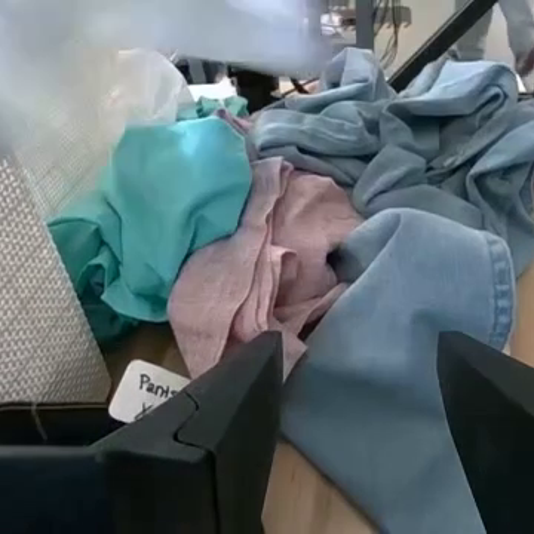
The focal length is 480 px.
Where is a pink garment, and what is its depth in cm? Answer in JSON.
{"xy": [255, 287], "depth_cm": 29.3}
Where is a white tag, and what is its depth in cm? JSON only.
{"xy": [150, 384], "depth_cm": 27.5}
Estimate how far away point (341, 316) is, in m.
0.279
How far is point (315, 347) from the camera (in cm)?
29.0
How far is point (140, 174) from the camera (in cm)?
32.6
